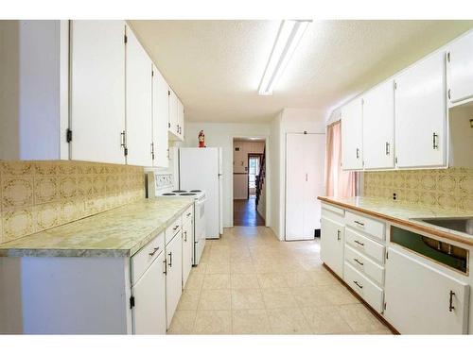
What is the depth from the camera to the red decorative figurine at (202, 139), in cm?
402.3
